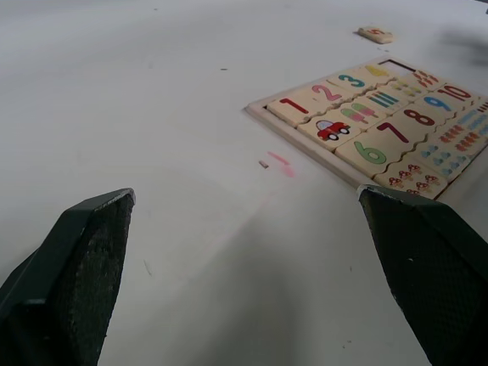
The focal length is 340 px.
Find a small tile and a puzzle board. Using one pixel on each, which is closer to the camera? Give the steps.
Small tile: at (375, 34), depth ≈ 37.8 cm
Puzzle board: at (383, 121), depth ≈ 22.8 cm
Depths: 22.8 < 37.8
Answer: puzzle board
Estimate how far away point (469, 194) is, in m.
0.185
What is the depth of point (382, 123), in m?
0.225
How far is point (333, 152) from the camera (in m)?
0.199
